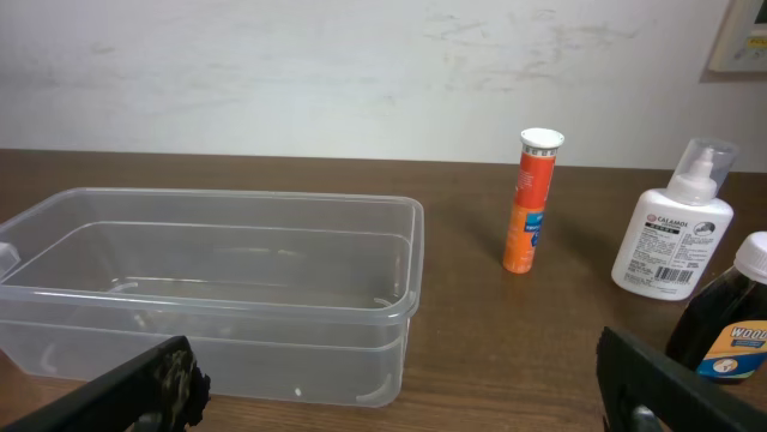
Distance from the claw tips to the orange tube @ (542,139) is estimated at two hundred seventy-two millimetres.
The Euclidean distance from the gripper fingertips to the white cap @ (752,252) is two hundred fifty-eight millimetres.
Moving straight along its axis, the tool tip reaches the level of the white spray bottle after two hundred two millimetres.
